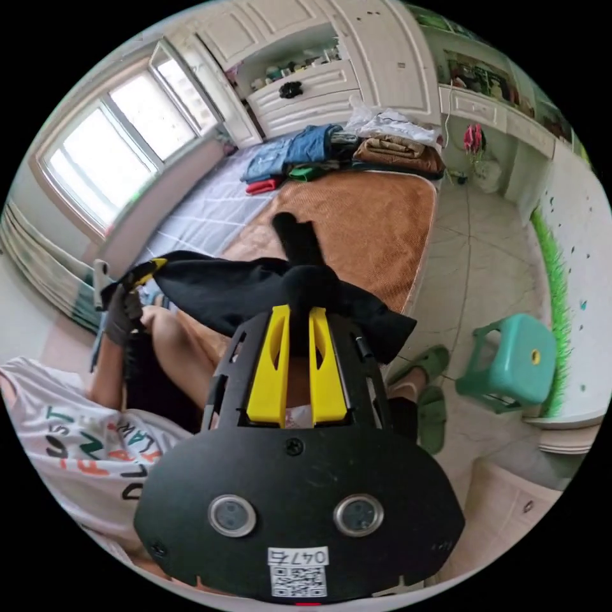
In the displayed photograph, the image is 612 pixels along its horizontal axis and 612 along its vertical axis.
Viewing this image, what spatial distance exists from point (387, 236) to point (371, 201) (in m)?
0.187

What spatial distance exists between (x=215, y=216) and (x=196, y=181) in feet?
4.121

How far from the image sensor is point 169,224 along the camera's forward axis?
115.4 centimetres

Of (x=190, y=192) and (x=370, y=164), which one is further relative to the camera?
(x=190, y=192)

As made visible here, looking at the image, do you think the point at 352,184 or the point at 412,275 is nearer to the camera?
the point at 412,275

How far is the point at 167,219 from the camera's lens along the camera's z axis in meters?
1.244

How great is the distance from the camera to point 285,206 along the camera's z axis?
657 millimetres

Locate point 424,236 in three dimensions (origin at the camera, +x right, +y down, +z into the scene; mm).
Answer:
(319, -201, 405)

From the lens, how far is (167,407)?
12.01 inches

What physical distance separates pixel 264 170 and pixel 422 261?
85.7 cm

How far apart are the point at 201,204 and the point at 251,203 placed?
613mm

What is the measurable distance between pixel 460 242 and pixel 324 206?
3.287 feet

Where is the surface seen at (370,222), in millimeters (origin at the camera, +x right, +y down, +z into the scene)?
(186, -260, 481)

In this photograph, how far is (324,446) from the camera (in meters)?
0.044

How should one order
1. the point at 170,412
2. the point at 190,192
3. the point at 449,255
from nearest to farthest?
the point at 170,412 < the point at 449,255 < the point at 190,192

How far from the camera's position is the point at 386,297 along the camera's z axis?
36.6 centimetres

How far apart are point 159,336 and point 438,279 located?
1248mm

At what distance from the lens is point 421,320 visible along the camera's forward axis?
796mm

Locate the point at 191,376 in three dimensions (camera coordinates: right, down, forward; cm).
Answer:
(-28.3, 16.1, 36.1)

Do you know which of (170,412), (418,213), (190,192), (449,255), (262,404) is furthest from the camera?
(190,192)

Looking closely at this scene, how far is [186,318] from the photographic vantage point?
536mm

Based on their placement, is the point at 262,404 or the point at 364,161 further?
the point at 364,161

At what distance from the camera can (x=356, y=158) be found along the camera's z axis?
587 mm
